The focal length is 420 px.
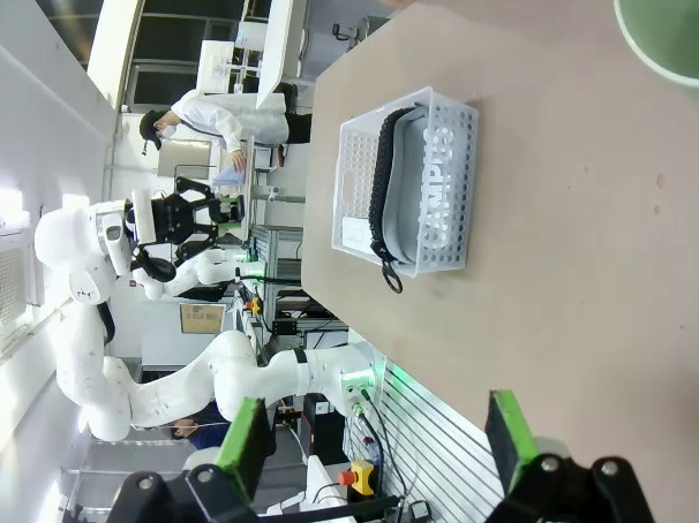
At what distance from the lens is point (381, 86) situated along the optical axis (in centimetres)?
71.3

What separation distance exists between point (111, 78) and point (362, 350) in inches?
220.60

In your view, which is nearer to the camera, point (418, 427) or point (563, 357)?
point (563, 357)

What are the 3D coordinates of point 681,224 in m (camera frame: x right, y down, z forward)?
(0.241, -0.030, 0.235)

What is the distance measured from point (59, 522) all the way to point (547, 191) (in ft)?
13.59

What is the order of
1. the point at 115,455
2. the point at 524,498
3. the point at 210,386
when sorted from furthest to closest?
the point at 115,455
the point at 210,386
the point at 524,498

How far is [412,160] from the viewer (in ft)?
1.60

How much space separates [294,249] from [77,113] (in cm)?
299.8

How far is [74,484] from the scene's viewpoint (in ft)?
9.56

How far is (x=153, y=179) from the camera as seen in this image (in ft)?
17.26

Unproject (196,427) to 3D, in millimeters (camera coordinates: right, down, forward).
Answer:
(-1069, 1150, 2606)

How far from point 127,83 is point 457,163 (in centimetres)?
637.3

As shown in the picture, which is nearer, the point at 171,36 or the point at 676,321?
the point at 676,321

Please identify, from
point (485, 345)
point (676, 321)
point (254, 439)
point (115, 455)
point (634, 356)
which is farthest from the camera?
point (115, 455)

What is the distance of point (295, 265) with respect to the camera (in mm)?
2663

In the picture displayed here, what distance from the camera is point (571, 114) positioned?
332 mm

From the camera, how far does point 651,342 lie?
0.26 m

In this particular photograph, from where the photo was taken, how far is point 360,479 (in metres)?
0.95

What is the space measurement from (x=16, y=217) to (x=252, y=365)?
103.79 inches

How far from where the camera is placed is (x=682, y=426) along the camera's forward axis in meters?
0.22

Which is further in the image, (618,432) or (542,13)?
(542,13)

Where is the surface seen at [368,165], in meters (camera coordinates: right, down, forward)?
(0.032, -0.165, 0.701)

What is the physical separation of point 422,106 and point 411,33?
0.804ft
